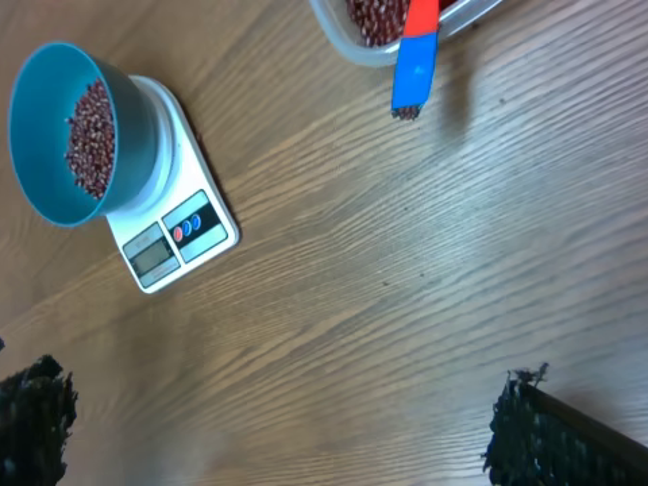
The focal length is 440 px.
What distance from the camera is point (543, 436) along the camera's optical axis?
0.271 ft

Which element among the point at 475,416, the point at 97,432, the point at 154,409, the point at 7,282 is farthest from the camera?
the point at 7,282

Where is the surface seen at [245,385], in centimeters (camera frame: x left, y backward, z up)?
(8.3, -45.2, -14.9)

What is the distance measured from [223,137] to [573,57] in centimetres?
29.3

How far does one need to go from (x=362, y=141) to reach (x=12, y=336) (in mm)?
630

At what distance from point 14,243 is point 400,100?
62.3 centimetres

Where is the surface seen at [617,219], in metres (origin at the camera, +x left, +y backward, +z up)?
(-0.191, -0.301, 0.015)

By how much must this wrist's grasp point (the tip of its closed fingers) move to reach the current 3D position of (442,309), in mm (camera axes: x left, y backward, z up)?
(-101, -262, -19)

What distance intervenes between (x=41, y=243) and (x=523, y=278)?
59.7 cm

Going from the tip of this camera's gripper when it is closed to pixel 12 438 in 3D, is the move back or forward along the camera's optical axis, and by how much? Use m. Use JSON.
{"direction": "back", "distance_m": 0.023}

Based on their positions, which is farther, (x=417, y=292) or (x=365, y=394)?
(x=365, y=394)

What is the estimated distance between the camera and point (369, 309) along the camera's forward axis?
1.257 feet

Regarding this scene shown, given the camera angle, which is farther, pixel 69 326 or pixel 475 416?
pixel 69 326

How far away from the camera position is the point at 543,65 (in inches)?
12.13

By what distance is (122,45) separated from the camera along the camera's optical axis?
18.61 inches

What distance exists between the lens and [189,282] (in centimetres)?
46.9

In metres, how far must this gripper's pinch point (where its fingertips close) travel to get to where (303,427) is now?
0.363

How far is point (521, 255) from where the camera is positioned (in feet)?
1.076

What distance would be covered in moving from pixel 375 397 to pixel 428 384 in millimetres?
50

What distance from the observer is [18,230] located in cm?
60.3

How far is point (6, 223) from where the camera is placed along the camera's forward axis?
0.616m

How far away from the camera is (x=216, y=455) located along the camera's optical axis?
0.480 metres

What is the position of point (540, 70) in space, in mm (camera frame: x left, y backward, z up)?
(-147, -309, 117)

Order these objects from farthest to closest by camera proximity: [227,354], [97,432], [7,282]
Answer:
1. [7,282]
2. [97,432]
3. [227,354]

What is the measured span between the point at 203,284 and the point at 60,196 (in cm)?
17.6

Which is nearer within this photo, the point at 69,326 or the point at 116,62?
the point at 116,62

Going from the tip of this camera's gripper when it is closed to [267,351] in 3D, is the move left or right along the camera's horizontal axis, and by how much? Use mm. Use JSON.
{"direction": "left", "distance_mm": 48}
